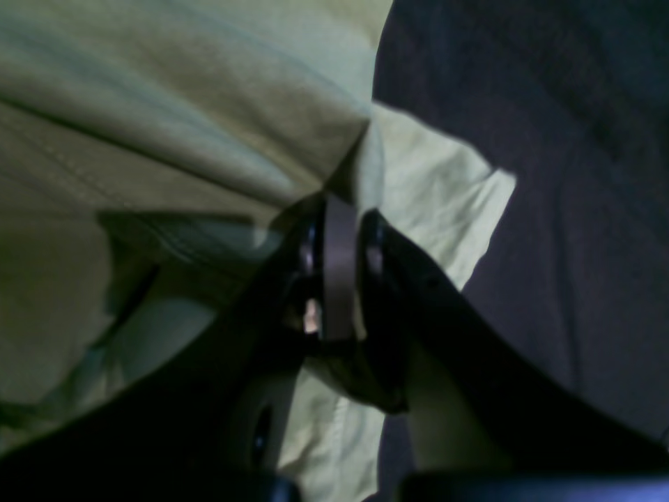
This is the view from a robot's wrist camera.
Relative to the camera, is the spot at pixel column 489, row 23 nearer than the spot at pixel column 23, row 243? (yes/no)
=> No.
Range to the spot at pixel column 2, row 134? Roughly is fine. Don't use digits.
=> Twelve centimetres.
What's the distance from my viewpoint to the spot at pixel column 555, row 119? Roughly is fine. Don't use digits.
=> Eighteen centimetres.
How far into the scene is the spot at pixel column 141, row 183, counting from the camera? Roughly is fine. Don't use digits.
=> Thirteen centimetres.
depth from camera for the spot at pixel column 102, row 213
Roughly is fine. Don't use digits.
=> Thirteen centimetres.
If I'm looking through this camera, how far away is the spot at pixel column 439, row 33? Roughly is fine. Don't use digits.
=> Fifteen centimetres.
Give the 3D distance separating the spot at pixel column 555, row 119 and the spot at pixel column 439, row 33. Roughly is fine. Don't use digits.
=> Seven centimetres.
